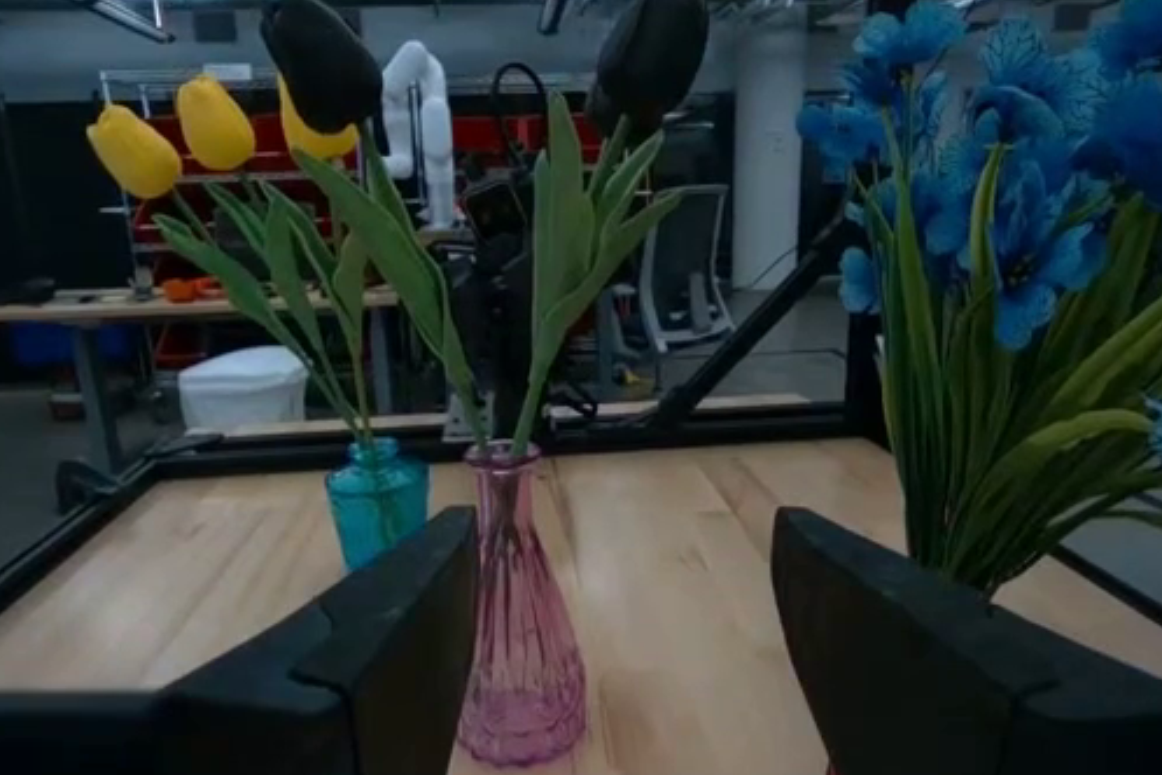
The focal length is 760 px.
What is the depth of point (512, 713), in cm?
34.6
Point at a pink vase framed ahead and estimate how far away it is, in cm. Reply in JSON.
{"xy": [526, 692], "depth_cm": 34.7}
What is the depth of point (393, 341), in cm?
314.9
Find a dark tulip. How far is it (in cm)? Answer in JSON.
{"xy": [323, 59], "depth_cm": 25.7}
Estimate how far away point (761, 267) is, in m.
5.43
